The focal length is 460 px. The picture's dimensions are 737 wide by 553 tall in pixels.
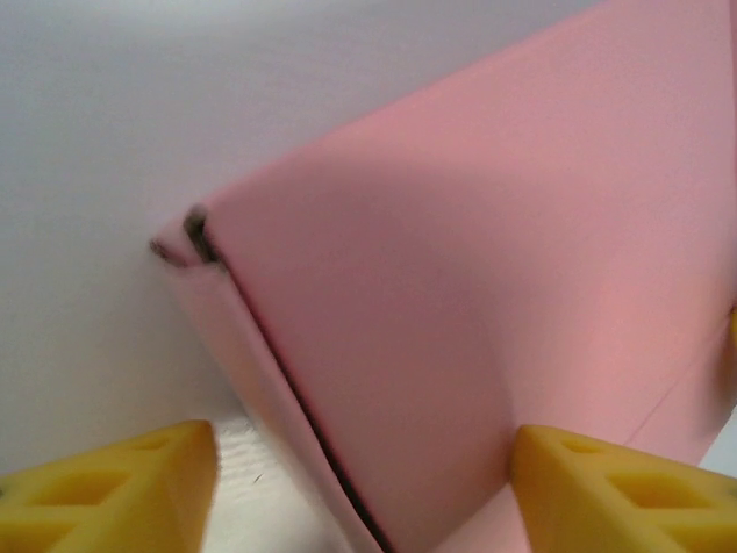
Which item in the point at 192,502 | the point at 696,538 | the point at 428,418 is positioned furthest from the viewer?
the point at 428,418

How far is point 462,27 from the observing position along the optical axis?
0.381 feet

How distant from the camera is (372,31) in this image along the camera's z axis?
0.340ft

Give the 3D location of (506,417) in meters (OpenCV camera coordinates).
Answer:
(0.033, 0.034, 0.110)

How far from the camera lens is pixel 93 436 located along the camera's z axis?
8.6cm

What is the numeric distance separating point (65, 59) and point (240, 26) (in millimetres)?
32

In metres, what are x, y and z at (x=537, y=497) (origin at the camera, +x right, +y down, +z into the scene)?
(0.030, 0.040, 0.081)

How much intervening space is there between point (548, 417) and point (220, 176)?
0.099 metres

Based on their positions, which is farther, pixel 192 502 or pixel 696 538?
pixel 192 502

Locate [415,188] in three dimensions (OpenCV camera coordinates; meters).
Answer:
(0.010, -0.018, 0.095)

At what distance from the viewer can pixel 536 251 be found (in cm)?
11.4

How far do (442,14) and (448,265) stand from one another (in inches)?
2.51

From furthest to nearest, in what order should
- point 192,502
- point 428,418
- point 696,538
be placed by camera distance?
point 428,418 > point 192,502 > point 696,538

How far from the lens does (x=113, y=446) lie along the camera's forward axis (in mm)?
77

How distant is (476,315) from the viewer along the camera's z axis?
4.11 inches

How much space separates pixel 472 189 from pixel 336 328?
45 mm

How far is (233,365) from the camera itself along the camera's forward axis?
92 millimetres

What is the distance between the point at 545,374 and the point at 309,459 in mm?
64

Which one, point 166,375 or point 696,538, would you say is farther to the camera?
point 166,375

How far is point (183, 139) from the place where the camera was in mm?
87

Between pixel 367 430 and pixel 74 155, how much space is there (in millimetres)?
74

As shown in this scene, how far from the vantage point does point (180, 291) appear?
88mm

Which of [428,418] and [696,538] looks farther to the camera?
[428,418]
